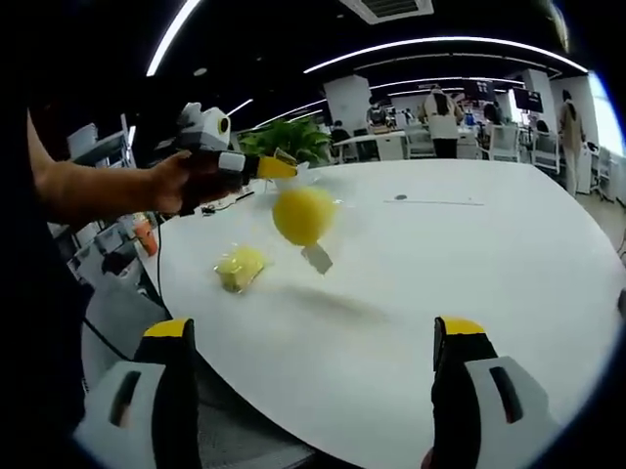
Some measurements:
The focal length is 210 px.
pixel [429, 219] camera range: 42.4 cm
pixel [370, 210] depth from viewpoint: 54.7 cm
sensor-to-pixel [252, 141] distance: 74.1 cm
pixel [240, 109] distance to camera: 497.6 cm
